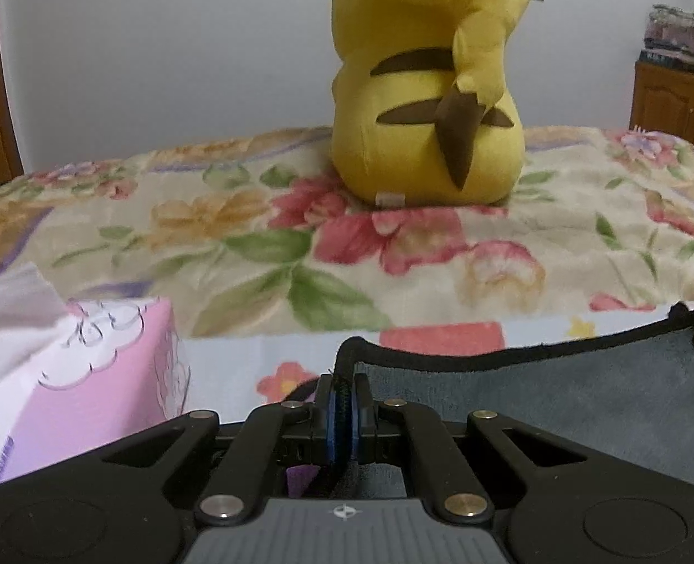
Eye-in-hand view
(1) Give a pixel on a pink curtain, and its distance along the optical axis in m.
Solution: The camera can't see the pink curtain from here.
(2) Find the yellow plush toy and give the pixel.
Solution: x=426, y=71
